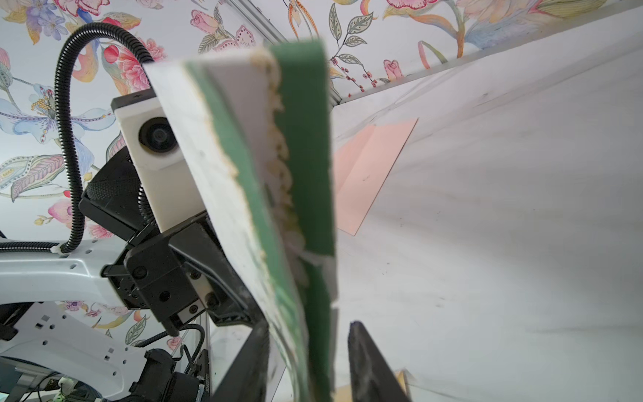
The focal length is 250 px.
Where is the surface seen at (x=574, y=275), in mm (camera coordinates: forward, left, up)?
(196, -187, -51)

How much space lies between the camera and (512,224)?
0.244 meters

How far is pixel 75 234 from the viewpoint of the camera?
7.67 inches

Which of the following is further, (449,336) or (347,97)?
(347,97)

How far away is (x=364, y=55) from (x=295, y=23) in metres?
0.214

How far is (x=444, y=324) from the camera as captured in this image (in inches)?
9.53

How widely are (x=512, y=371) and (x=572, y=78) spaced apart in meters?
0.278

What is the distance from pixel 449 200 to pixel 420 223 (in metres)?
0.043

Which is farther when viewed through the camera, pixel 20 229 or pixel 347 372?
pixel 20 229

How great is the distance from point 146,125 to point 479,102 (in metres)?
0.394

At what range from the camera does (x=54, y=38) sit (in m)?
0.534

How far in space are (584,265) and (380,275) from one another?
0.597ft

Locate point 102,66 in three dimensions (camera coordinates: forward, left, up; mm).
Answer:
(585, 555, 317)

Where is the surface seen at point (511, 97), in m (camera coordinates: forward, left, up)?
(0.317, -0.233, 0.119)

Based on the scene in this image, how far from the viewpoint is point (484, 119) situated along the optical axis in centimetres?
33.0

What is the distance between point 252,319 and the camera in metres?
0.103

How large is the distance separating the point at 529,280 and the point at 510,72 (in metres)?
0.263

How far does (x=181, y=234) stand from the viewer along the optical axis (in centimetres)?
14.1

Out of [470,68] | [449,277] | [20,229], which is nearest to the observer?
[449,277]

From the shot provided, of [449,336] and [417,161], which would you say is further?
[417,161]

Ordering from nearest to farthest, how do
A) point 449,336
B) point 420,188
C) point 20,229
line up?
1. point 449,336
2. point 420,188
3. point 20,229

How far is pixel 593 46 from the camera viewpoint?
273 mm

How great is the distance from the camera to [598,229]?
0.199 meters
